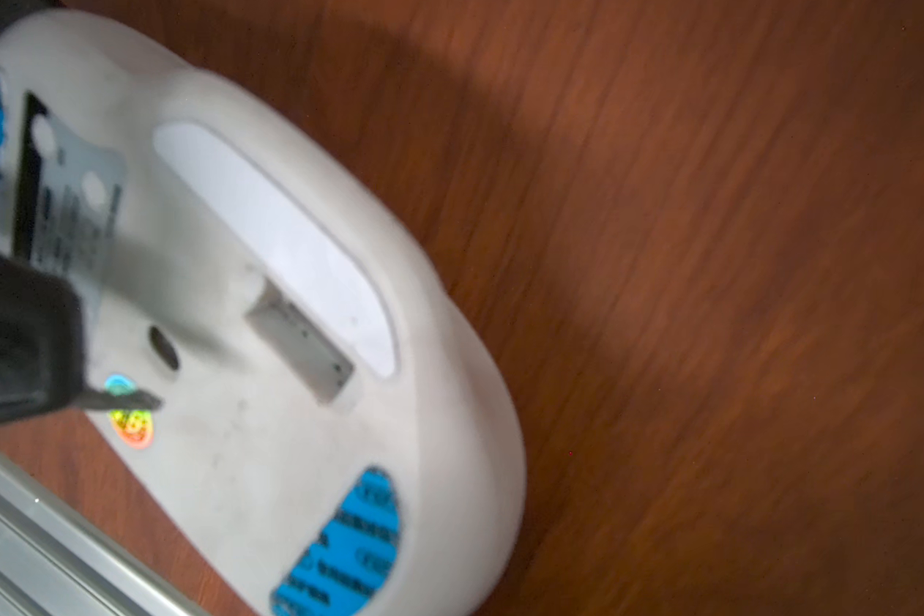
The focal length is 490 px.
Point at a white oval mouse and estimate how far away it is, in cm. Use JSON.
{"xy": [328, 454], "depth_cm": 6.7}
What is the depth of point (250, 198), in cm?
6.4
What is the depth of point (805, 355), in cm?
6.8
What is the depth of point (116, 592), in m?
0.142
